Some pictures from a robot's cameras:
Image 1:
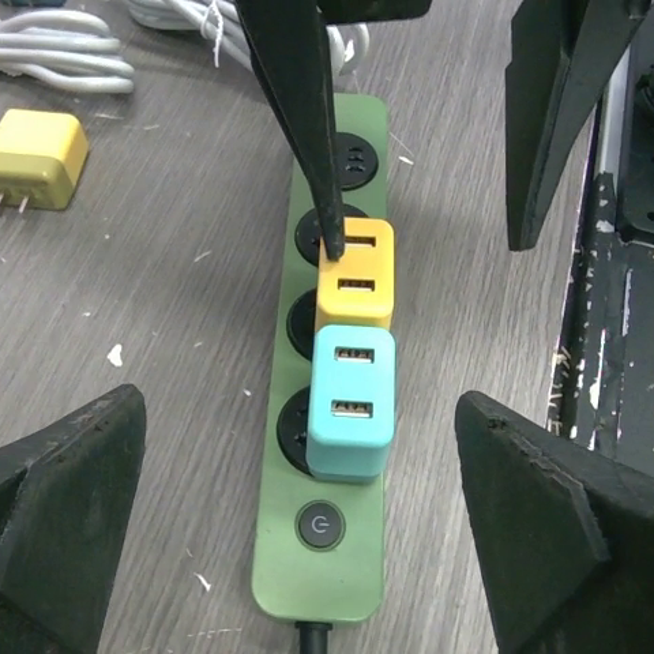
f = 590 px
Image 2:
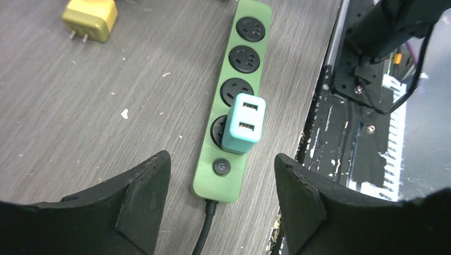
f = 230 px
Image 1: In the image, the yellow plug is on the left.
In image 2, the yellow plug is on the left.
